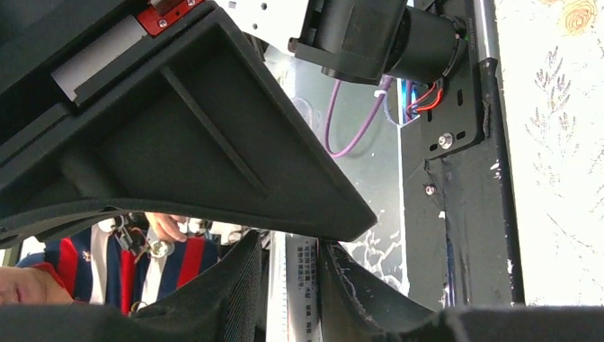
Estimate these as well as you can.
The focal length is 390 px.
Operator: Tell me the distance between the camera and pixel (48, 157).
A) 104mm
B) 73mm
Robot: A
Operator: Say which is more distant from the camera: pixel (466, 28) or pixel (578, 190).
A) pixel (578, 190)
B) pixel (466, 28)
Robot: B
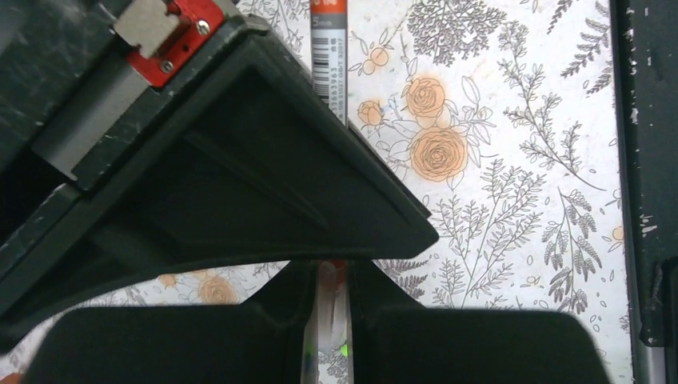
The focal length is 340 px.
Operator: Tell me the distance between the camera and pixel (139, 102).
A) 63mm
B) 138mm
C) 93mm
Robot: A
Operator: Say which is more distant from the camera: pixel (58, 122) or pixel (332, 182).
A) pixel (58, 122)
B) pixel (332, 182)
Robot: B
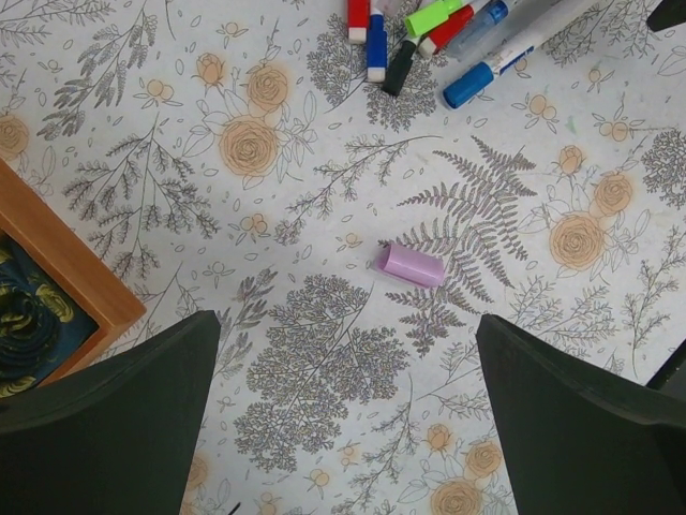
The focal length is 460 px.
Operator: Tell me the distance between the camera and pixel (90, 225).
A) 683mm
B) 319mm
Robot: B
